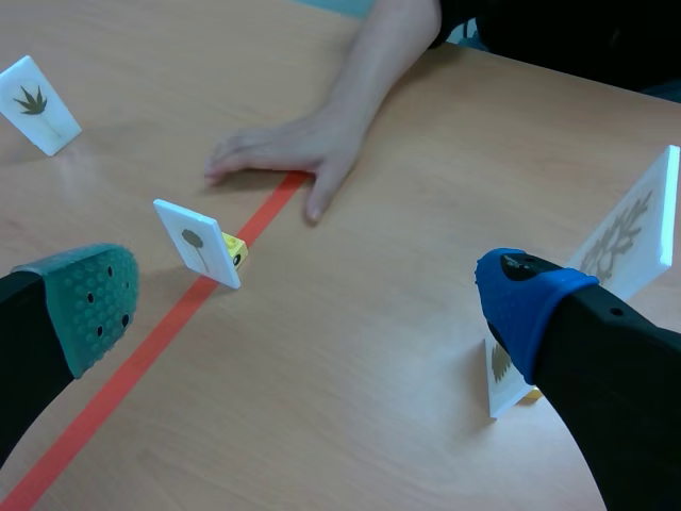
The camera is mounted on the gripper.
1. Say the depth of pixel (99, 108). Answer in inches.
20in
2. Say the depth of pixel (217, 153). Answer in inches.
17in
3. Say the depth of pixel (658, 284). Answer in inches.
15in
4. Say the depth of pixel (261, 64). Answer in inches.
22in
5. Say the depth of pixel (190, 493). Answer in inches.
11in
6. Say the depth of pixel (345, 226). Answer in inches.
16in
